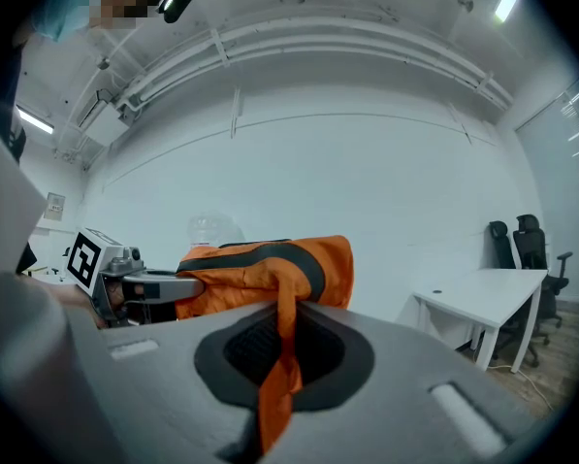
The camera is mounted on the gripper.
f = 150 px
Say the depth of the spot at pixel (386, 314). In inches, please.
~32.1 inches.
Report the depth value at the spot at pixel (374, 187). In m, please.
~0.914 meters.
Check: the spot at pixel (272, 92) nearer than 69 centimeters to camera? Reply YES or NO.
NO.
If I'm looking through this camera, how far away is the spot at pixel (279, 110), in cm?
~105.0 centimeters.
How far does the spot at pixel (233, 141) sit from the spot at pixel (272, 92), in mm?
~670 millimeters.
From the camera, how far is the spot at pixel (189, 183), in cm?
~105.8 centimeters.
